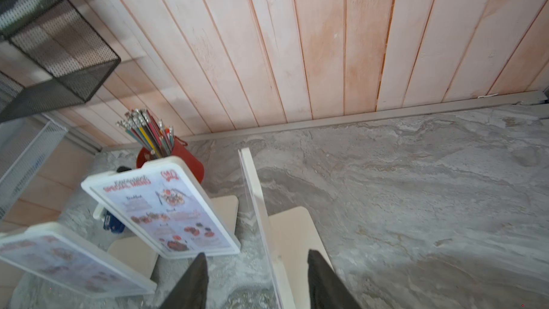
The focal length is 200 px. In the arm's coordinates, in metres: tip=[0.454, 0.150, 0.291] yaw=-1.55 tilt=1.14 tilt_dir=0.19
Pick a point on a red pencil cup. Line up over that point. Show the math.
Red pencil cup: at (200, 170)
Where the gripper would land: (323, 297)
Offset right in the picture ≈ -0.246 m
Offset up in the picture ≈ 0.235 m
Picture right, in the arm's axes = (cos(yaw), sin(yaw)) = (cos(-1.55), sin(-1.55)) = (0.021, -1.000)
Picture up, in the arm's axes = (-sin(yaw), cos(yaw)) = (1.000, 0.021)
Move = offset right × picture right + offset up × picture up = -0.246 × (0.021, -1.000) + 0.235 × (1.000, 0.021) = (0.230, 0.251) m
Goal = tip + move = (0.454, 0.150) + (0.230, 0.251) = (0.684, 0.401) m
Length of the move = √(0.230² + 0.251²) = 0.340 m
Lined up before the move (within 0.02 m)? 0.340 ≥ 0.02, so no
